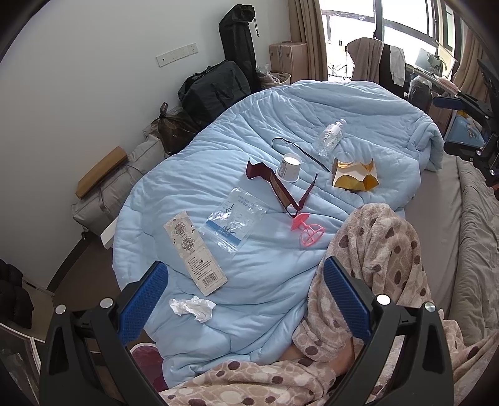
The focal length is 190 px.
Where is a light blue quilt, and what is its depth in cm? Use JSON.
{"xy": [259, 310], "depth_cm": 34.5}
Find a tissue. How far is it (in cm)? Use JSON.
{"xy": [201, 308], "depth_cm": 33.8}
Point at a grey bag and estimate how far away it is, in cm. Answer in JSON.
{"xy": [99, 207], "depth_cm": 82.3}
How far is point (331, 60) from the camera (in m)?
1.937
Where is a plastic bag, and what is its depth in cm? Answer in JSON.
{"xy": [229, 226], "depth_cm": 42.2}
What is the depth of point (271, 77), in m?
1.403
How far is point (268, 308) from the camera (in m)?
0.344
